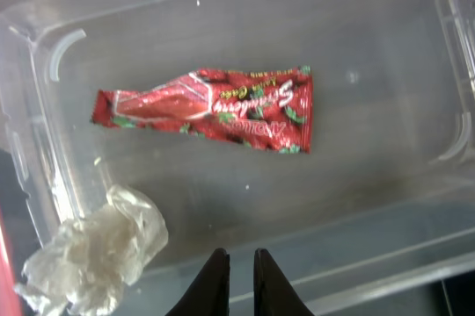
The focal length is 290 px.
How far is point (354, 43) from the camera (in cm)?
20.0
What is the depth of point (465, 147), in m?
0.202
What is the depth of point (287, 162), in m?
0.196
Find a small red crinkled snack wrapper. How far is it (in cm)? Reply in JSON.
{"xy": [246, 109], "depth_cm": 17.8}
